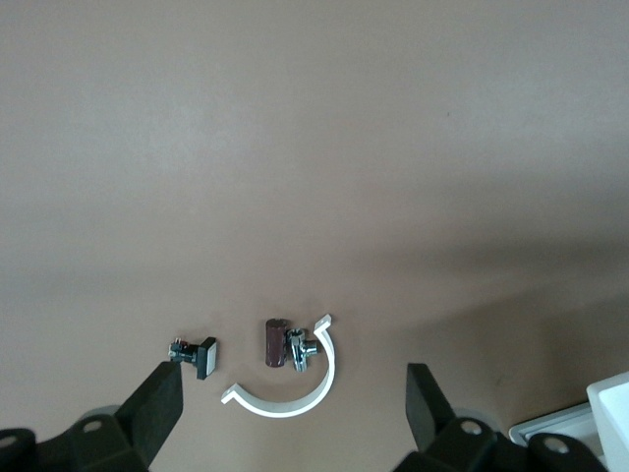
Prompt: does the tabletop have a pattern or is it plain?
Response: plain, with no pattern

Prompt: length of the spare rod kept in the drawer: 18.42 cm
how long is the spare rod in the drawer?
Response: the spare rod is 18.42 cm long.

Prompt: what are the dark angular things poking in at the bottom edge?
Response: the gripper's fingers

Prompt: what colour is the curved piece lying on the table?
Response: the curved piece is white.

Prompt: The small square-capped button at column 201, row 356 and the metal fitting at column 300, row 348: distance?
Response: Around 13.5cm.

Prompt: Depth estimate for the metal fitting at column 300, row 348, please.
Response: Maybe 52.8cm.

